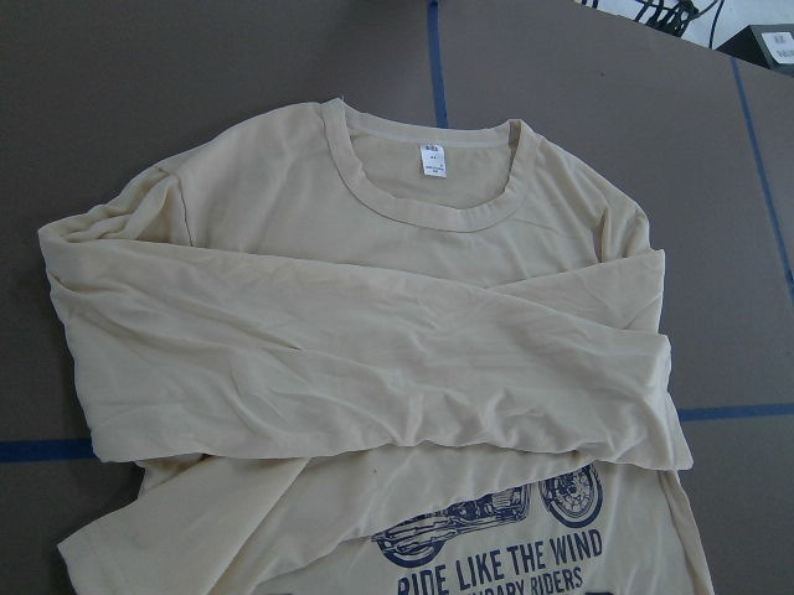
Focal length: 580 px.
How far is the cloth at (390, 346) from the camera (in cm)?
38.3
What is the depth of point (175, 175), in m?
0.327
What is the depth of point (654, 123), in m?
0.565
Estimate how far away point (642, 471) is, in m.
0.431
